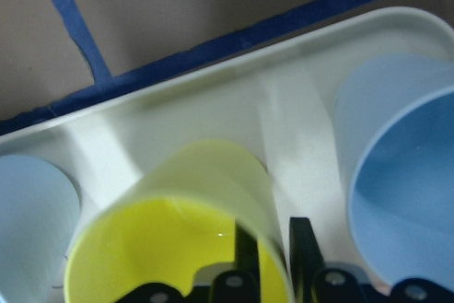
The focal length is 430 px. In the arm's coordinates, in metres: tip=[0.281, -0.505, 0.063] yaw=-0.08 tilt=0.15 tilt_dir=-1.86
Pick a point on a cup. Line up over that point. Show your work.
Cup: at (10, 213)
Spot straight below the gripper: (270, 210)
Gap right in the image ≈ -0.104 m
Gap up in the image ≈ 0.008 m
Image right, in the arm's axes = (cos(yaw), sin(yaw)) = (cos(-0.08), sin(-0.08)) = (0.997, -0.080)
Image up, in the arm's axes = (-sin(yaw), cos(yaw)) = (0.080, 0.997)
Move = gap right × image right + gap up × image up = -0.104 × (0.997, -0.080) + 0.008 × (0.080, 0.997) = (-0.103, 0.016) m
Target = tip + move = (0.281, -0.505) + (-0.103, 0.016) = (0.178, -0.489) m
Length of the move = √((-0.103)² + 0.016²) = 0.104 m
Lined up before the move (within 0.02 m)? 0.104 ≥ 0.02, so no
